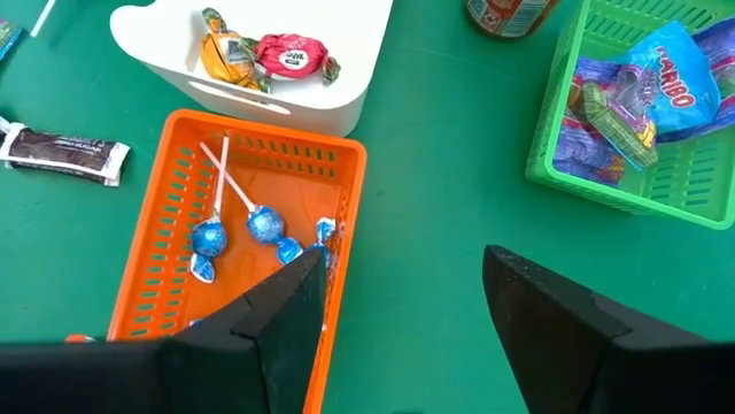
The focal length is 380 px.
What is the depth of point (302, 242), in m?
0.25
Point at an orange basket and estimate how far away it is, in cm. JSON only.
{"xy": [296, 168], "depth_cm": 24.9}
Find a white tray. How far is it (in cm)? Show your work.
Pixel: (159, 30)
Edges: (148, 67), (373, 67)
Apparent size = 373 - 148 = 225 px
True size ≈ 11.8 cm
Depth = focal length · true size / apparent size = 380 · 11.8 / 225 = 19.9 cm
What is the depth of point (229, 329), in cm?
6.2
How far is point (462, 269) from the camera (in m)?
0.26
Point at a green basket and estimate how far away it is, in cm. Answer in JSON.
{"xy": [682, 189], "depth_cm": 24.2}
